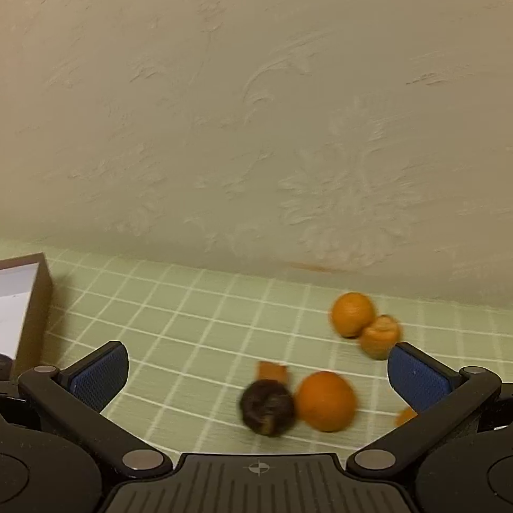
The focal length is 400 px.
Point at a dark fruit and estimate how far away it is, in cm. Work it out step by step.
Pixel: (266, 404)
Endpoints: (240, 410), (294, 404)
Size in pixels = sqrt((294 - 240)**2 + (410 - 404)**2) = 54 px
Actual size ~ 3.6 cm
Distance = focal length * actual size / size in pixels = 400 * 3.6 / 54 = 26.7 cm
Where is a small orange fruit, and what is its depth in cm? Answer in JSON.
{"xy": [326, 399], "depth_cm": 23.8}
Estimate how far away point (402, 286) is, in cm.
39.1
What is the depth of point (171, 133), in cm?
38.1
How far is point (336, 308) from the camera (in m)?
0.323
